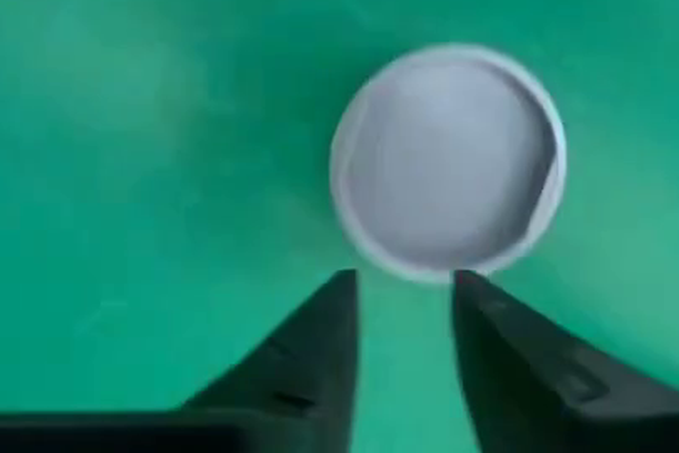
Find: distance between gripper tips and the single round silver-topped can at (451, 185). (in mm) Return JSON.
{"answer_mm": 58}
